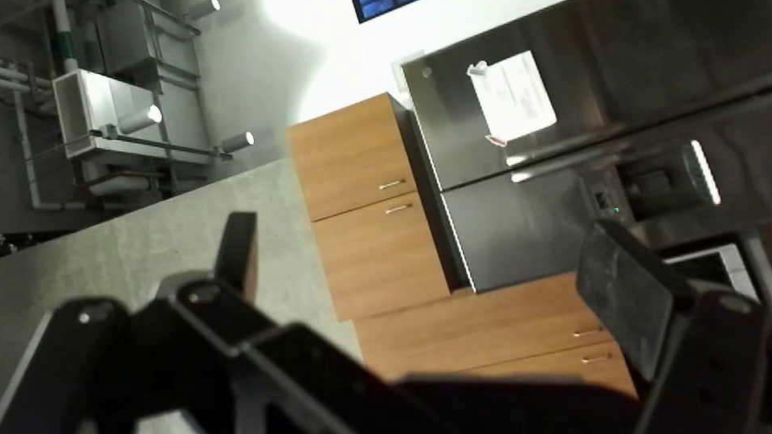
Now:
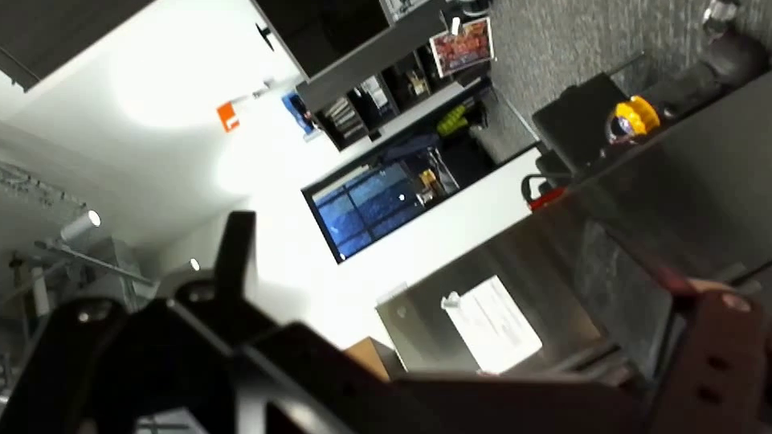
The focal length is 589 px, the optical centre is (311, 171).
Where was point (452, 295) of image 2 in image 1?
[480, 63]
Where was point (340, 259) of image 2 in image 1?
[362, 19]
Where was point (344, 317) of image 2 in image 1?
[357, 78]
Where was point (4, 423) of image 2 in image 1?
on the gripper
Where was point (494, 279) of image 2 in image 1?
[526, 54]
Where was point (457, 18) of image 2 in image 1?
out of view
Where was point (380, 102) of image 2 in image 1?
out of view
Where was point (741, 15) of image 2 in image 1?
out of view
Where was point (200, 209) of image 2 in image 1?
out of view
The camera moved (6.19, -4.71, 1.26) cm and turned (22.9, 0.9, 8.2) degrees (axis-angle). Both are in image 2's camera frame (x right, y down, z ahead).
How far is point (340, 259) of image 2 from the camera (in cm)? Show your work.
Same point in image 1: (362, 19)
Lens distortion: small
With the camera's turn undone = (362, 19) rotated by (-22.9, -0.9, -8.2) degrees = (347, 253)
Disparity in x = 347 − 340 = 7 px, too small to triangulate
Depth by eye ≈ 485.2 cm
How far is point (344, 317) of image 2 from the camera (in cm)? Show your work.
Same point in image 1: (357, 78)
Lens distortion: small
With the camera's turn undone = (357, 78) rotated by (-22.9, -0.9, -8.2) degrees = (352, 311)
Disparity in x = 352 − 344 = 8 px, too small to triangulate
Depth by eye ≈ 449.7 cm
